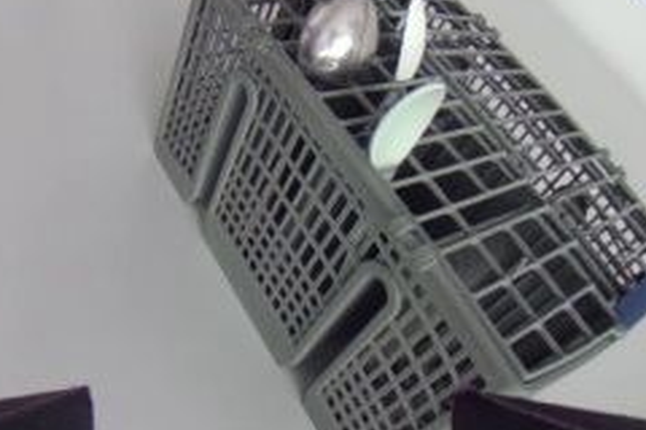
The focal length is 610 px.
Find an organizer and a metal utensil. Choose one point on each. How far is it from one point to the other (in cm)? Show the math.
Organizer: pixel (440, 280), depth ≈ 18.1 cm
Metal utensil: pixel (337, 38), depth ≈ 21.2 cm
Offset in the image plane ≈ 9.0 cm
Depth offset = 21.2 − 18.1 = 3.1 cm
Straight-line distance = √(offset in the image plane² + depth offset²) = √(9.0² + 3.1²) = 9.5 cm
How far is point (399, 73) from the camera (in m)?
0.238
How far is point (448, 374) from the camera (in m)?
0.193
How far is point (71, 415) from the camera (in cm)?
9.2
